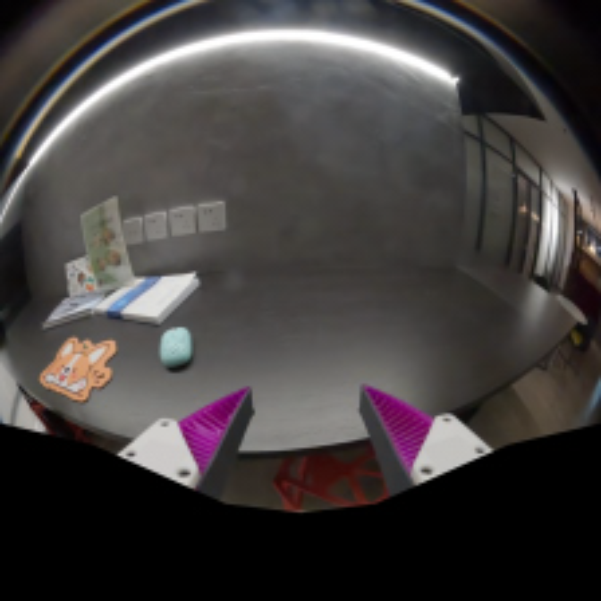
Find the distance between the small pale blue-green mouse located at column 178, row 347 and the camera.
Approximately 35.8 centimetres.
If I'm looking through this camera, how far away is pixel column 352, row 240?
76.2 centimetres or so.
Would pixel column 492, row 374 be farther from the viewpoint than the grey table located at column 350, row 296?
No
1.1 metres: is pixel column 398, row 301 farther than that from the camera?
No
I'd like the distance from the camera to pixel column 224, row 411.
Somewhere near 12.4 centimetres.
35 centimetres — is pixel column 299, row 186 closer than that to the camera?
No
